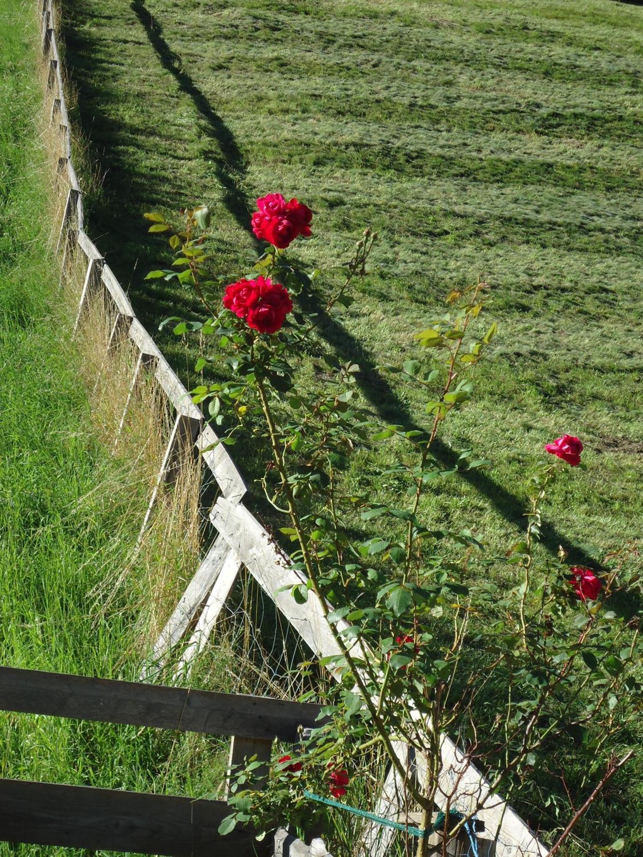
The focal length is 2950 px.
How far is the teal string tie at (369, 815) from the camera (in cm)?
572.4
